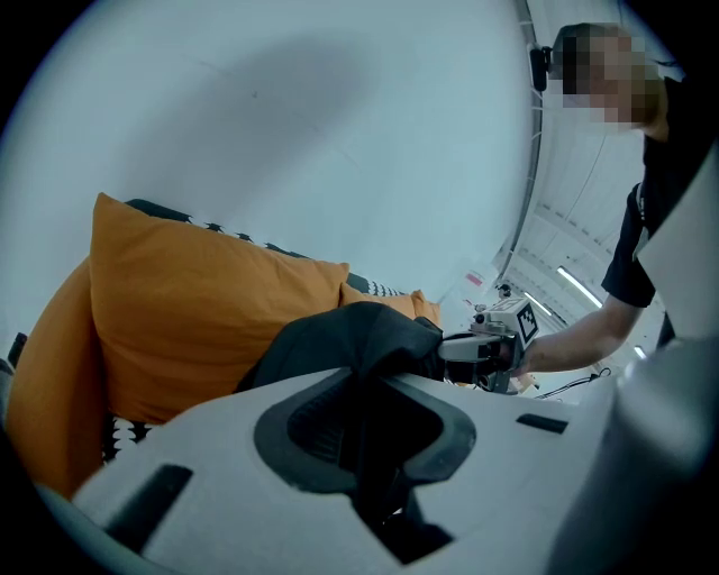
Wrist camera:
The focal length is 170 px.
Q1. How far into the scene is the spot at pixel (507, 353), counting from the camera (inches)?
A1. I'd estimate 8.1 in.

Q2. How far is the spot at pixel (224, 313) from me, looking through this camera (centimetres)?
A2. It's about 21.4 cm away.

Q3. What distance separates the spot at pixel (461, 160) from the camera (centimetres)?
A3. Estimated at 63.2 cm.

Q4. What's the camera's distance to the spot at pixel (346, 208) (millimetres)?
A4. 475 mm.

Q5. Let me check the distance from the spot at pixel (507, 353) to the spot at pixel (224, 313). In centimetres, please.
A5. roughly 44.0 cm

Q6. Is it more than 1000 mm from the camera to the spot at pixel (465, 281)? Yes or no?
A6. yes

